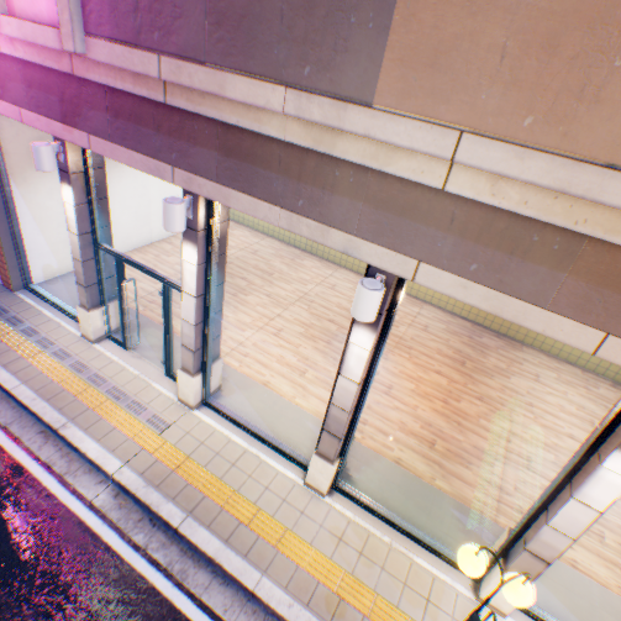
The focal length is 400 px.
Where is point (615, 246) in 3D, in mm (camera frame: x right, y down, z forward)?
(2490, -531, 3215)

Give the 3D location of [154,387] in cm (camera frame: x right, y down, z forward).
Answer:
(-308, 150, 790)

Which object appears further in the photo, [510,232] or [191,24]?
[191,24]

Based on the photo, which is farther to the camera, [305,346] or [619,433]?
[305,346]

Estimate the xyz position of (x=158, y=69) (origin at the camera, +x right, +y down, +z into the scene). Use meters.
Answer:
(-1.77, -2.81, 4.45)

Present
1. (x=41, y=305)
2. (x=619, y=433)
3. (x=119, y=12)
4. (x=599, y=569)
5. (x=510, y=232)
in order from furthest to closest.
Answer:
1. (x=41, y=305)
2. (x=599, y=569)
3. (x=119, y=12)
4. (x=619, y=433)
5. (x=510, y=232)

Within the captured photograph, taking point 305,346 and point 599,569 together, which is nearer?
point 599,569

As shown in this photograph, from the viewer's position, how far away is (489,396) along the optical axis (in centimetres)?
941

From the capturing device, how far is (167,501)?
20.2 feet

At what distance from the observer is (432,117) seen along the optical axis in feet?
10.7

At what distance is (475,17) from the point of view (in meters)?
2.84

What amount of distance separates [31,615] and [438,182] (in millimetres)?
6850

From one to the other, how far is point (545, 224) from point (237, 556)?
5.69 m

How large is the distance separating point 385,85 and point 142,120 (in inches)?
138

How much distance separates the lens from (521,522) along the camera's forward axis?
5176 mm

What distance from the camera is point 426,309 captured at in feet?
40.0

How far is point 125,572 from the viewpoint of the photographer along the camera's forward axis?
18.2 ft

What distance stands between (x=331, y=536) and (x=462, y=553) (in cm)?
253

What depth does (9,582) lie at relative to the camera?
17.1 feet

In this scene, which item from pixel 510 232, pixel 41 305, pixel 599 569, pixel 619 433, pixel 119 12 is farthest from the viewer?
pixel 41 305

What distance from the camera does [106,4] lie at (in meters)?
4.41

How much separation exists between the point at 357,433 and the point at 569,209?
582cm

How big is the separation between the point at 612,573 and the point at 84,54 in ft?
35.5
